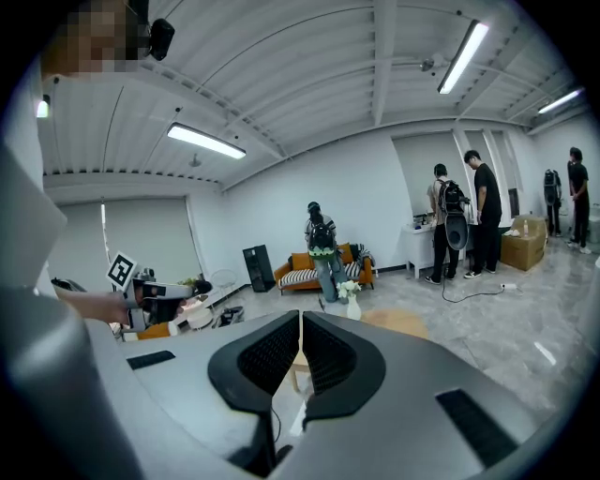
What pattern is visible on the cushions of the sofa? Dark and light stripes.
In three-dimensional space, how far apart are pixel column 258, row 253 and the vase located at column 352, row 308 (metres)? 2.43 meters.
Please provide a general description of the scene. The photograph shows a bright indoor room with pale walls, ceiling lights and a grey floor, viewed past a pair of dark gripper fingers. Several people are standing in the room, some of them wearing equipment on their backs. Furnishings include a sofa, a round table and a white desk.
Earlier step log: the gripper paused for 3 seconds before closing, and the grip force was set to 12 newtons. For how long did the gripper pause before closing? The gripper paused for 3 seconds before closing.
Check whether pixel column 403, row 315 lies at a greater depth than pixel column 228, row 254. No.
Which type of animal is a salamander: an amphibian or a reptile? A salamander is an amphibian.
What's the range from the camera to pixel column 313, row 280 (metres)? 2.28 meters.
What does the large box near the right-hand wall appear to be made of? The large box appears to be made of cardboard.
